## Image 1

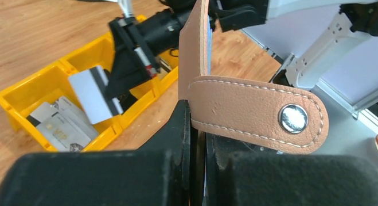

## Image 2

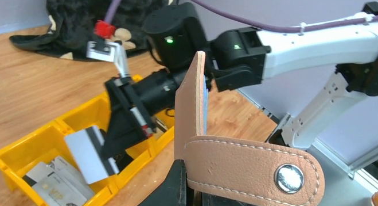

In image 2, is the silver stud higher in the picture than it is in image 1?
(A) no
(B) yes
A
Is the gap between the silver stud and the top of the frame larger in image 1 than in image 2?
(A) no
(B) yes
A
